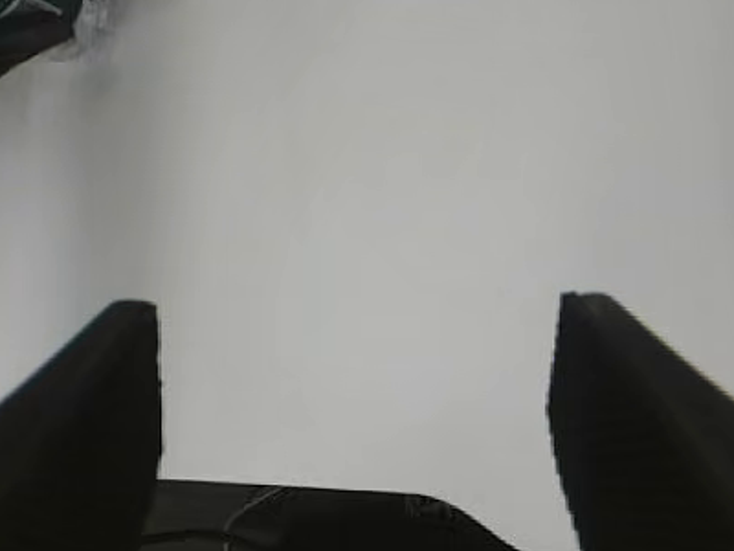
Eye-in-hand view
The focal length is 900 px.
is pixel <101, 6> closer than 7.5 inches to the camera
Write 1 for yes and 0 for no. 0
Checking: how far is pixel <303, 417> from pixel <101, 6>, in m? Somewhere around 0.228 metres.
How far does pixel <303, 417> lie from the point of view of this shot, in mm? That's 421 millimetres.
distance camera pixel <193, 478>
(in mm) Somewhere near 445 millimetres.
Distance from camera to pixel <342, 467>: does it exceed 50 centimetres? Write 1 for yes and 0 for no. 0
